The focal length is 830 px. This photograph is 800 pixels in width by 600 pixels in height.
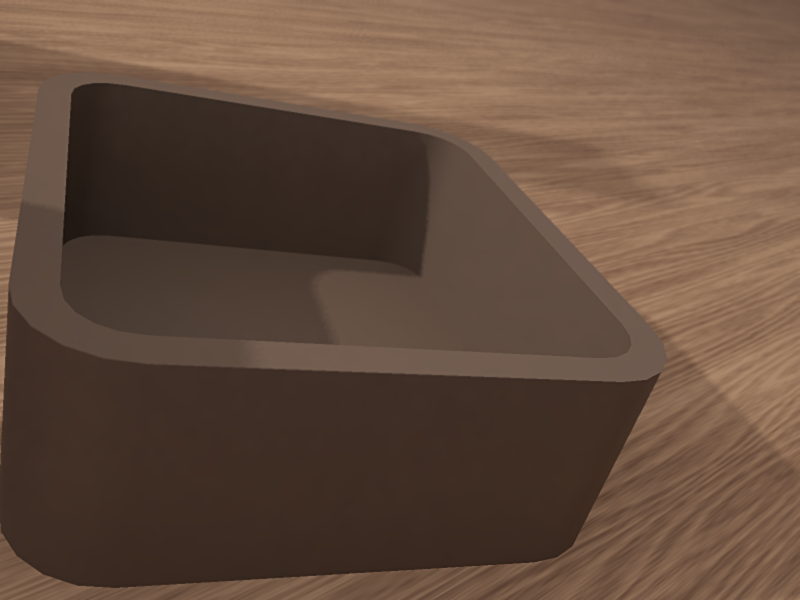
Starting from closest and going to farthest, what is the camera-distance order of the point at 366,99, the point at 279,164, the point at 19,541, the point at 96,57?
the point at 19,541
the point at 279,164
the point at 96,57
the point at 366,99

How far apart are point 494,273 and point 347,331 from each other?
1.66 inches

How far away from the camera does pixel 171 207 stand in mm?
235

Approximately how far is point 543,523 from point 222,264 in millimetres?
119

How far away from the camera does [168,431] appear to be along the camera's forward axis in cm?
12.6

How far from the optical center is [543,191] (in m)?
0.376

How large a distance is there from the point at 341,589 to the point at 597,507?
6.9cm

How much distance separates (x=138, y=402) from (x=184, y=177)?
122 mm

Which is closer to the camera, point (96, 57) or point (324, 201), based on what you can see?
point (324, 201)

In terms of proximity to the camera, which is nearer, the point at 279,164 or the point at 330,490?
the point at 330,490

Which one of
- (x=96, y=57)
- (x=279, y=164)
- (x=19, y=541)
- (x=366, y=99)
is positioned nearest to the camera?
(x=19, y=541)

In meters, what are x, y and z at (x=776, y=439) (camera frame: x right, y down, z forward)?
(0.109, 0.040, 0.242)

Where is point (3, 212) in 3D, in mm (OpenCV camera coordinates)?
(-112, -25, 236)

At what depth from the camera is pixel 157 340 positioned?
0.124 metres

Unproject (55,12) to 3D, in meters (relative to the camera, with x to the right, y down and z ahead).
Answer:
(-0.170, -0.142, 0.412)

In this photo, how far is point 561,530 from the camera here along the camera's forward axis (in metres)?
0.170

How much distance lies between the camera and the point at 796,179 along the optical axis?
1.730 feet

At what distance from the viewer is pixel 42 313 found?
0.122m

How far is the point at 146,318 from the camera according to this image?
205 mm

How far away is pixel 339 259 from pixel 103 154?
0.248 feet

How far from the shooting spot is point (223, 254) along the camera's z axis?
0.795 feet

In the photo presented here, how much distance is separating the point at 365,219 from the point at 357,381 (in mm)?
130
